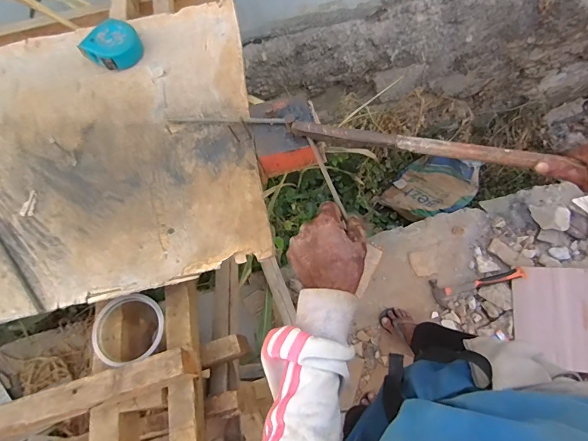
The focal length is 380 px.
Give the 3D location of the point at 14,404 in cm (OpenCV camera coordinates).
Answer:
(-33.0, 21.9, 48.5)

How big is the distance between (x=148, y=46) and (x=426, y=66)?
1.351 m

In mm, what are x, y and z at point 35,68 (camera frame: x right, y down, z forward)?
(-446, -264, 706)

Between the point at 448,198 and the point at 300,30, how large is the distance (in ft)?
3.552

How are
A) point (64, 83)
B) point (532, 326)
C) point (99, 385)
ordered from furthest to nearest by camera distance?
1. point (532, 326)
2. point (64, 83)
3. point (99, 385)

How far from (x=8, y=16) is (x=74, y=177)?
88.1cm

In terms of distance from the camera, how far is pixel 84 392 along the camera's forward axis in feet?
1.581

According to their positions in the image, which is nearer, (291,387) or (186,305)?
(291,387)

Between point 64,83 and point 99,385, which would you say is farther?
point 64,83

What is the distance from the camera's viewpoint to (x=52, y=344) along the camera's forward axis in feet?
5.196

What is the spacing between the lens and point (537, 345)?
1.257m

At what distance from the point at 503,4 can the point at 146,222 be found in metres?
1.721

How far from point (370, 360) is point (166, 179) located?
1.066m

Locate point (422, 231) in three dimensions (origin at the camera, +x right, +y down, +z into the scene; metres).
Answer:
(0.524, 0.045, 1.518)

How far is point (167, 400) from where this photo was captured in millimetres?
513

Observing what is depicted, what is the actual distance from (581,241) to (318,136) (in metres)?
1.368

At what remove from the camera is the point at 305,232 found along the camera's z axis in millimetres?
450

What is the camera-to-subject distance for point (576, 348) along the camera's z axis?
1203mm

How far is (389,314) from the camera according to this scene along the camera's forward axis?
54.76 inches

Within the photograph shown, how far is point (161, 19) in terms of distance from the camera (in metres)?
0.714

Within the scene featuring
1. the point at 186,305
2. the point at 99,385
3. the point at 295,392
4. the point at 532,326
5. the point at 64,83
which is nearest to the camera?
the point at 295,392

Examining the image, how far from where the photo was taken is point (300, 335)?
1.268ft
